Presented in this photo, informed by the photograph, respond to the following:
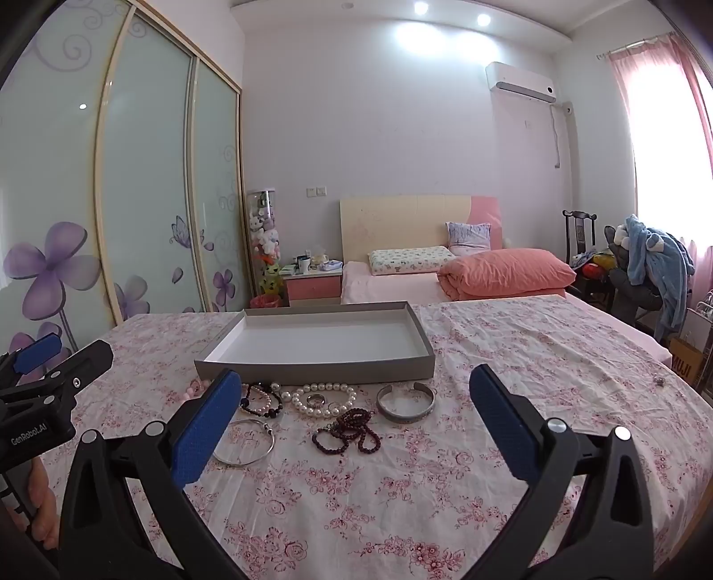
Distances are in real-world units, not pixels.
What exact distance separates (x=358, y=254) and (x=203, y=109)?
172.7 cm

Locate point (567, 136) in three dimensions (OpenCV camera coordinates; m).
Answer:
(2.382, -1.721, 2.039)

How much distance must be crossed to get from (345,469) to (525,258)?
1399 millimetres

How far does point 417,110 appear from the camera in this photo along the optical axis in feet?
6.705

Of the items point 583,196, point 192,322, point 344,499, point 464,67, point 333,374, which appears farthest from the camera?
point 583,196

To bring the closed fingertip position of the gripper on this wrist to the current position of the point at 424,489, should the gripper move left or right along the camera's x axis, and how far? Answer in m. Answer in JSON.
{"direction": "right", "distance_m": 0.053}

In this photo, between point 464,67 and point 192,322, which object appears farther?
point 464,67

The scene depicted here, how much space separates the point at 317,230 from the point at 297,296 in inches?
24.27

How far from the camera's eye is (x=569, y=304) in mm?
497

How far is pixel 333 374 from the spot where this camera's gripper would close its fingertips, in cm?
20.2

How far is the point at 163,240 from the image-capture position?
119.7cm

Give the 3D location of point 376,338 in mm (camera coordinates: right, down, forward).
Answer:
(32, 78, 437)

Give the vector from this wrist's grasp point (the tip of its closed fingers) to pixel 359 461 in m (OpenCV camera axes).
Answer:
(0.002, 0.116, 0.080)

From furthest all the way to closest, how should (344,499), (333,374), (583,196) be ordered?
1. (583,196)
2. (333,374)
3. (344,499)

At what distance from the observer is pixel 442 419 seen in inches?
9.95

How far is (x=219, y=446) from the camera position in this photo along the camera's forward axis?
0.220 m

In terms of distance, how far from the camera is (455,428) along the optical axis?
0.235 m

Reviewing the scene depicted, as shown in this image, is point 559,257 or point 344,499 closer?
point 344,499

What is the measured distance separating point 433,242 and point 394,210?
1.435 ft

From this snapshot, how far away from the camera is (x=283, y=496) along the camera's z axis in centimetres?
17.1

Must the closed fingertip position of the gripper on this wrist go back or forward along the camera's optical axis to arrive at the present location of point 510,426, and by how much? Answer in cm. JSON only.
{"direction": "back", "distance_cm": 6.2}

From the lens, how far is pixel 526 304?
0.523m

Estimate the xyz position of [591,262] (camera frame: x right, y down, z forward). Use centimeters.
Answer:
(194.1, -22.2, 164.0)

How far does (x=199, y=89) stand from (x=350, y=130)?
1.317m

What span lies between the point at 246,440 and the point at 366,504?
13.8 centimetres

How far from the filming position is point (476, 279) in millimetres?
1186

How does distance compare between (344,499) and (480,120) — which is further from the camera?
(480,120)
